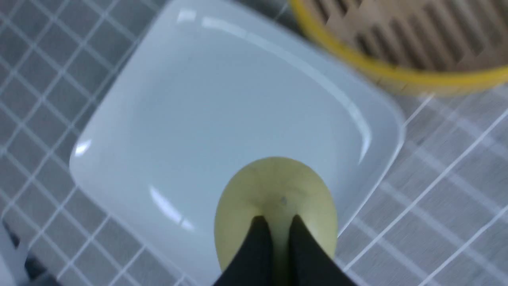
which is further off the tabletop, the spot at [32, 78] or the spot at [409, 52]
It's the spot at [409, 52].
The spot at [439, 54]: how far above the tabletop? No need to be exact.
Its height is 0.03 metres.
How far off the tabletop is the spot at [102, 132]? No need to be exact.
It's 0.02 metres up.
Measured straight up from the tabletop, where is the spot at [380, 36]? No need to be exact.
It's 0.02 metres up.
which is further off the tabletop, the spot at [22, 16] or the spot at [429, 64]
The spot at [429, 64] is higher.
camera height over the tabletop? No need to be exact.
The camera is at 0.32 metres.
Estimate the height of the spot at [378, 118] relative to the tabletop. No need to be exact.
Its height is 0.02 metres.
